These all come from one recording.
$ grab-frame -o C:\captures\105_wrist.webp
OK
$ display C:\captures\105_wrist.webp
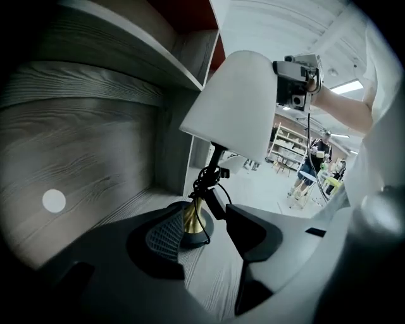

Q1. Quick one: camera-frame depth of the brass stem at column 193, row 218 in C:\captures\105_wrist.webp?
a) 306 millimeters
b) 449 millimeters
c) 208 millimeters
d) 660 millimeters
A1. c) 208 millimeters

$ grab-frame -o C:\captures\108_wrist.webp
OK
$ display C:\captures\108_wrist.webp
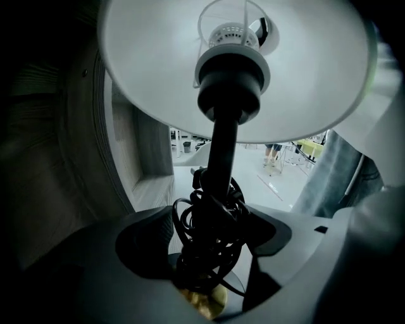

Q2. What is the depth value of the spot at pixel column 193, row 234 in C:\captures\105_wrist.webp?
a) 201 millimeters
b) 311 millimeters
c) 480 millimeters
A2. a) 201 millimeters

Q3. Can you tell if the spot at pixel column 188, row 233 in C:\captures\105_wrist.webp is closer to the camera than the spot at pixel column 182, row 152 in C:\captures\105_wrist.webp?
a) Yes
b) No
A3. a) Yes

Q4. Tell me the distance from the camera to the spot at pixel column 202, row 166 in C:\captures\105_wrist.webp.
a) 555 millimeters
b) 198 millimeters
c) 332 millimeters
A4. a) 555 millimeters

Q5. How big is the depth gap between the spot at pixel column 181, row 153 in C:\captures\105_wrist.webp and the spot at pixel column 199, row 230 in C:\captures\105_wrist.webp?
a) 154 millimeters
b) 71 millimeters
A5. b) 71 millimeters

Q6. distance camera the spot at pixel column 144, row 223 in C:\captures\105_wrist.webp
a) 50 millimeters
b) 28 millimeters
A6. a) 50 millimeters

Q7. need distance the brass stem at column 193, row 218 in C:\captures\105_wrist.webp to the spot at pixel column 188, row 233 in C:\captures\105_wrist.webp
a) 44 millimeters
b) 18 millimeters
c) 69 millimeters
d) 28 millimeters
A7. a) 44 millimeters

